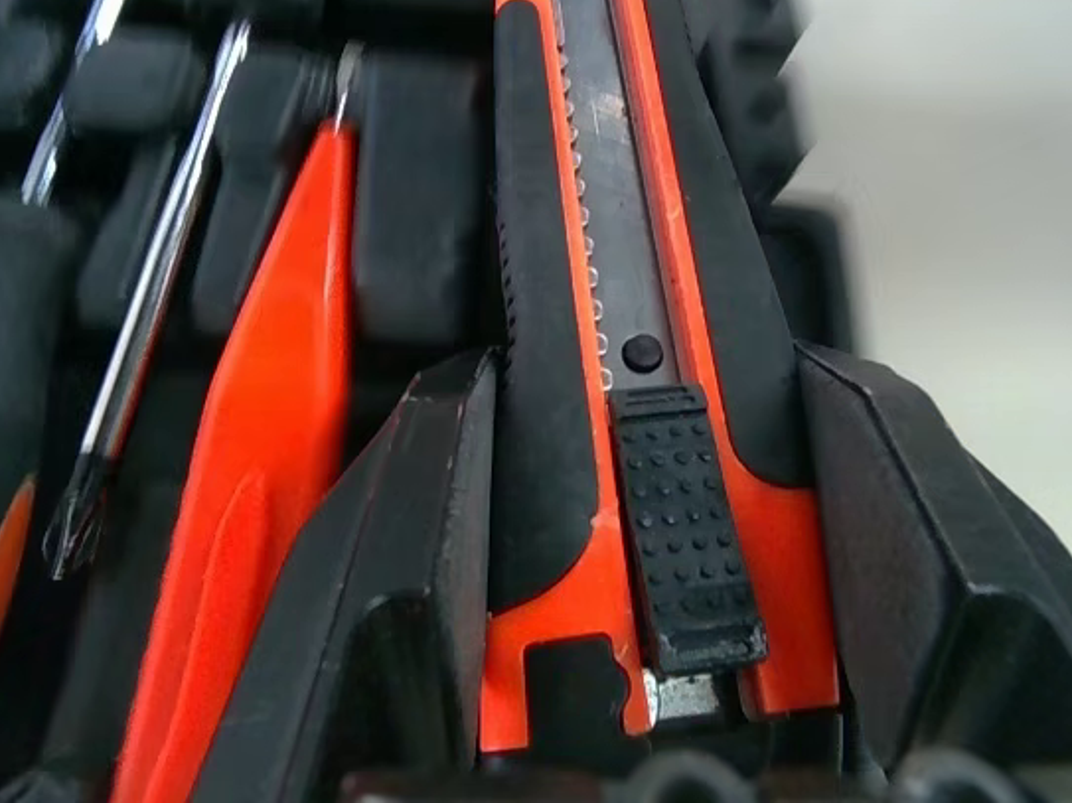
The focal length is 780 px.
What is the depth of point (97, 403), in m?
0.100
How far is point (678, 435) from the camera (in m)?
0.092
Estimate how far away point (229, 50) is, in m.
0.126
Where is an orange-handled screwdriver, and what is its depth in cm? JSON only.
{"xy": [271, 429], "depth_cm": 9.0}
